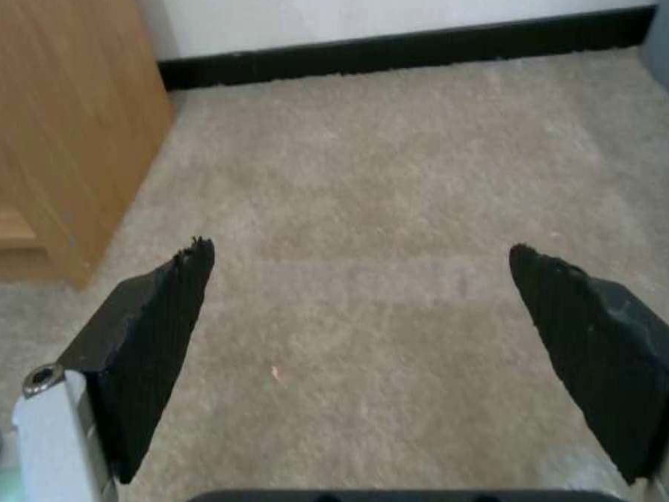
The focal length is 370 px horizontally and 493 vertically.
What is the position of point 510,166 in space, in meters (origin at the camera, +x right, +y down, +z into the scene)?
(0.244, -0.088, 0.506)

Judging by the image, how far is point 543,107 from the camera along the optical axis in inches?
22.69

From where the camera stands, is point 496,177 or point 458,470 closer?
point 458,470

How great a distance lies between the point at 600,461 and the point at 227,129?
1.979 feet

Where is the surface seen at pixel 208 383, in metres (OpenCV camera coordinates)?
(-0.129, 0.102, 0.372)

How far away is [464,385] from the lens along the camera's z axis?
34.2 centimetres

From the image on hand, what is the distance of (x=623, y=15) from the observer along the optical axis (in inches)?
24.30

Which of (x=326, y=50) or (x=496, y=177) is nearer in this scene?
(x=496, y=177)

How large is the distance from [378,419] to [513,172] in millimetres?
329

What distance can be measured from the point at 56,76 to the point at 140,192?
0.530ft

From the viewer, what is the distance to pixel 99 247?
0.487 metres

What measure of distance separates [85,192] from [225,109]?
277 millimetres

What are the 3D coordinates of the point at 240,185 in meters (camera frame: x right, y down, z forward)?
(-0.140, -0.073, 0.546)

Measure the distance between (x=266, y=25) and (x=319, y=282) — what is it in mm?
422

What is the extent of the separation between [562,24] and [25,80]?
2.564ft

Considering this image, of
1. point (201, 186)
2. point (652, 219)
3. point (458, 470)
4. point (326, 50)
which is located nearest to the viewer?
point (458, 470)

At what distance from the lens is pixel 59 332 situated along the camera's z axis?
42.8 centimetres

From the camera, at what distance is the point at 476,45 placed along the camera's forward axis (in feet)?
2.147

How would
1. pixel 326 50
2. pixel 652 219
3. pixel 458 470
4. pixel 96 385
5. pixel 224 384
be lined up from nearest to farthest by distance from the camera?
1. pixel 96 385
2. pixel 458 470
3. pixel 224 384
4. pixel 652 219
5. pixel 326 50

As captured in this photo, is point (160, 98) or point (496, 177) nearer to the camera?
point (496, 177)

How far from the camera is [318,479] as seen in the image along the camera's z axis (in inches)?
12.25

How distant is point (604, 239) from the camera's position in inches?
16.48

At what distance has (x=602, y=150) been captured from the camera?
1.662 ft
